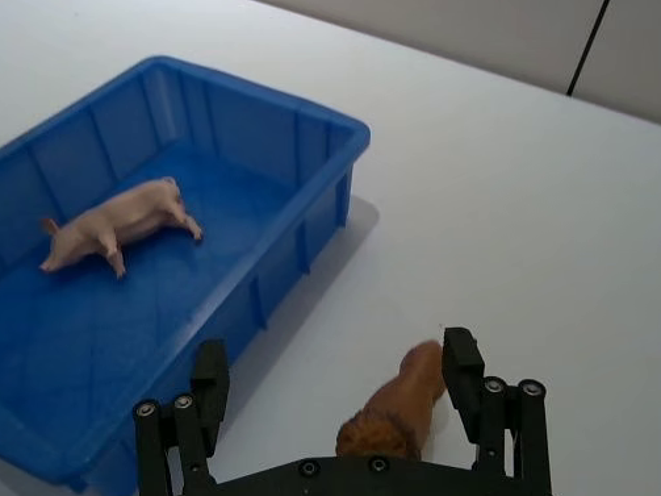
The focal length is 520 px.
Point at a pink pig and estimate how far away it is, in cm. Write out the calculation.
Location: (151, 205)
Edges: (43, 262), (184, 211)
Apparent span = sqrt((184 - 43)^2 + (262 - 211)^2) = 150 px
True span ≈ 8.8 cm
Distance from the camera = focal length * true span / apparent span = 520 * 8.8 / 150 = 30.5 cm
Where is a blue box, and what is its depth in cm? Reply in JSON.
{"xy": [34, 363], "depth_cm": 27.9}
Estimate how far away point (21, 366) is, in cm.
27.8
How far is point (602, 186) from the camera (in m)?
0.39
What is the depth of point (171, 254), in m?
0.33
